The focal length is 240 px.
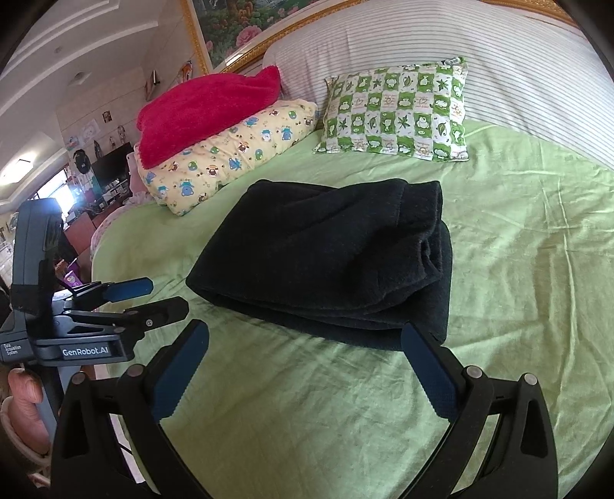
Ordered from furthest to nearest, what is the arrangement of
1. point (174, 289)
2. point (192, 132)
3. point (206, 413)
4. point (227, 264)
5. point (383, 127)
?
point (192, 132), point (383, 127), point (174, 289), point (227, 264), point (206, 413)

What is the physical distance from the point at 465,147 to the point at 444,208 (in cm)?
19.0

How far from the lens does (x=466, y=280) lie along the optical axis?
7.26 inches

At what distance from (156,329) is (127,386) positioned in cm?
22.0

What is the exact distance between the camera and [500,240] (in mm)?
205

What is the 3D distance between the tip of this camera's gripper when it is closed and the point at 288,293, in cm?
5.2

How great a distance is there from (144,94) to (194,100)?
2.455 m

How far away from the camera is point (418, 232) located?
0.478 feet

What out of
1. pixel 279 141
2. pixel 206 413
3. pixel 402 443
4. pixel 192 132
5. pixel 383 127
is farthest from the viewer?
pixel 279 141

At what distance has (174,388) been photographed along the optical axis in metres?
0.068

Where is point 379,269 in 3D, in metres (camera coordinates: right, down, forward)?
(0.047, 0.010, 0.146)

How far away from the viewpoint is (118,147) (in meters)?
1.780

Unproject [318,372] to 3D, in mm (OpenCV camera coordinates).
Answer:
(10, 90, 162)

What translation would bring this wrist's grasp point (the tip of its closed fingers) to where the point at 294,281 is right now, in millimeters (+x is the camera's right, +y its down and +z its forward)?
(-9, -15, 53)

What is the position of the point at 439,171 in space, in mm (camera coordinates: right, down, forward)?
(226, -138, 334)

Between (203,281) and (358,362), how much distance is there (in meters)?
0.162

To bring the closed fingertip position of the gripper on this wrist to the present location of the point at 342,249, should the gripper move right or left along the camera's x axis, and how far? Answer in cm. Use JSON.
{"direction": "right", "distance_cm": 2.7}

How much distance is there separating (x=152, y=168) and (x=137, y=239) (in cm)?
17.5

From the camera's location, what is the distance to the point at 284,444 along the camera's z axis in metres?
0.122

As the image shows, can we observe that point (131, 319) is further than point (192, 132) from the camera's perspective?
No

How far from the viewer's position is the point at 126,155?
1844mm

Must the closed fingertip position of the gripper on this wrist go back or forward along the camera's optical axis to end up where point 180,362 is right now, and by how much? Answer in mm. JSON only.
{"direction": "back", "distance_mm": 51}

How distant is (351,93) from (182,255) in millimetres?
484

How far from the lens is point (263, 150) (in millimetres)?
568

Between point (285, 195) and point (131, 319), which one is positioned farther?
point (285, 195)

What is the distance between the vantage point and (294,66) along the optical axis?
1.733 ft

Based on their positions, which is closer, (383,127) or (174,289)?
(174,289)
